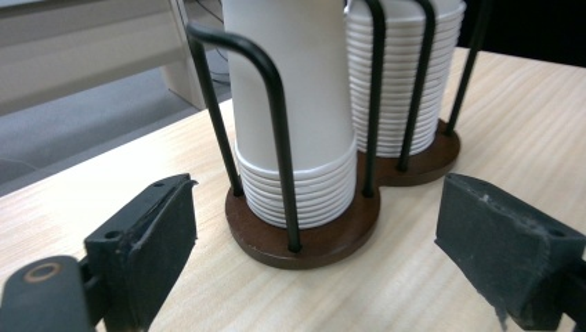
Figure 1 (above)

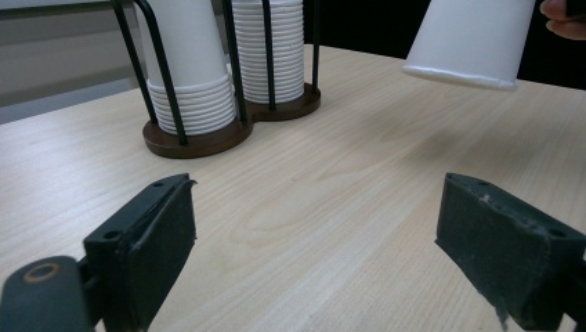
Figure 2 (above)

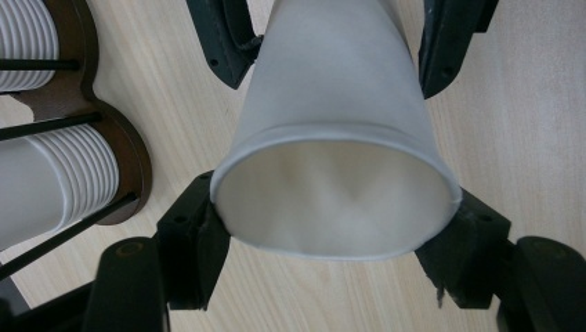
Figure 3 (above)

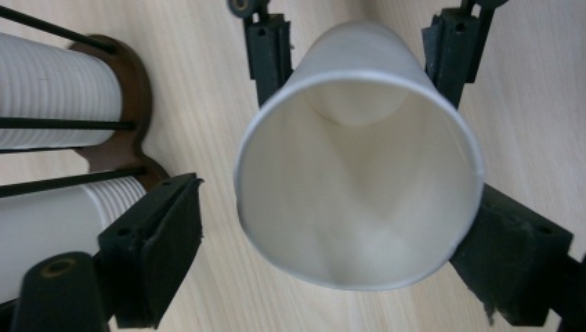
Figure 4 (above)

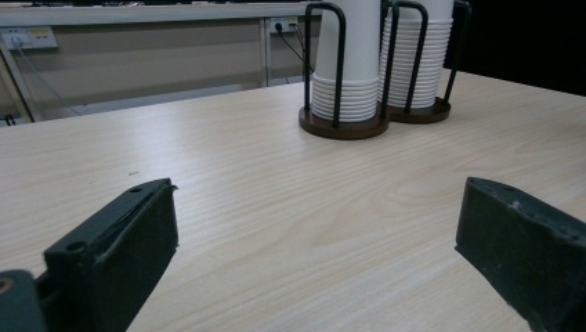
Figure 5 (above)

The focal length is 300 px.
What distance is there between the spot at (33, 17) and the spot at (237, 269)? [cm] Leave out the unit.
151.3

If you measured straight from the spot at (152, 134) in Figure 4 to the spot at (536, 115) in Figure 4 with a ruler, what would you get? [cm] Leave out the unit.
26.5

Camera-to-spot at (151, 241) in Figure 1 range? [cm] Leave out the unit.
6.8

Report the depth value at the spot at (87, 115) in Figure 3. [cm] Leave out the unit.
20.7

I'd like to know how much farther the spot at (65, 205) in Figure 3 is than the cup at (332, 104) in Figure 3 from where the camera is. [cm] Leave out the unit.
14.4

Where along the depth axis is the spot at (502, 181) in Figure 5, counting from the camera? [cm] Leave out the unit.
24.5

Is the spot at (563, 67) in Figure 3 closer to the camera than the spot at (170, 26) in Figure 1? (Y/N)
Y

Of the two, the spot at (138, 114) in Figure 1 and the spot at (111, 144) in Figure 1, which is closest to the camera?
spot at (111, 144) in Figure 1

